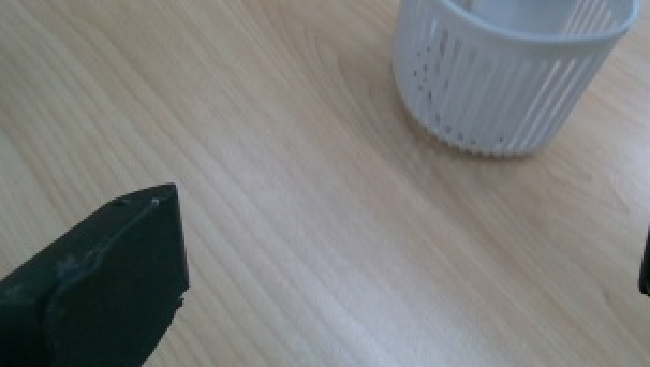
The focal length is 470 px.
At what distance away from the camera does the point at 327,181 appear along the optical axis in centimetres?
24.7

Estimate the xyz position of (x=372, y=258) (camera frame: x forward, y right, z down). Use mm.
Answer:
(223, 23, 36)

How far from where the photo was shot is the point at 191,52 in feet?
0.977

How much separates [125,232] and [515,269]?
0.637ft

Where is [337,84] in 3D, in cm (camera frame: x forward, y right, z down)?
(28.4, 0.9, -6.0)

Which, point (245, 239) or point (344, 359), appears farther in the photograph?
point (245, 239)

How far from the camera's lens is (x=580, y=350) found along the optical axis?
0.199m

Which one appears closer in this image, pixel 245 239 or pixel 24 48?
pixel 245 239

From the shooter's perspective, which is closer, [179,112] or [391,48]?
[179,112]

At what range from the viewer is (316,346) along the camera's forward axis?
202 millimetres

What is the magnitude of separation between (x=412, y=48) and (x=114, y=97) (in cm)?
17.3

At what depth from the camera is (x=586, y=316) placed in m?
0.207

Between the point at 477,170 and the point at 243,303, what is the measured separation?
139 mm

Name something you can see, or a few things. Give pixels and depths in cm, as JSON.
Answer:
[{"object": "basket", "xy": [500, 93], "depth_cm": 20.3}]

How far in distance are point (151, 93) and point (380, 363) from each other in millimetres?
196

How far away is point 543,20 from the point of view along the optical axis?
188 mm

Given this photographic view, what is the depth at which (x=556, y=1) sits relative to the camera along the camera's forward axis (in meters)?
0.181

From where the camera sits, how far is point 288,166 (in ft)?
0.825
